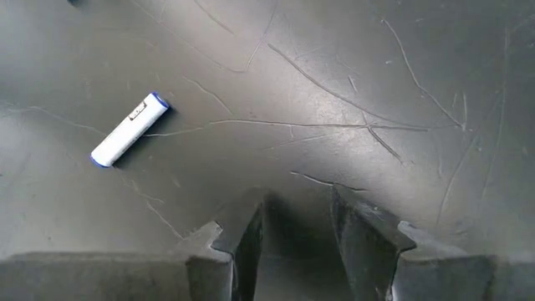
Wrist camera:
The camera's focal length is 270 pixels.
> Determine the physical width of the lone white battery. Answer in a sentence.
Measured across, the lone white battery comes to 1.1 centimetres.
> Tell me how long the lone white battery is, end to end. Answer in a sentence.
The span of the lone white battery along its longest direction is 4.3 centimetres.
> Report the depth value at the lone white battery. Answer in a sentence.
The distance between the lens and the lone white battery is 12.6 centimetres.
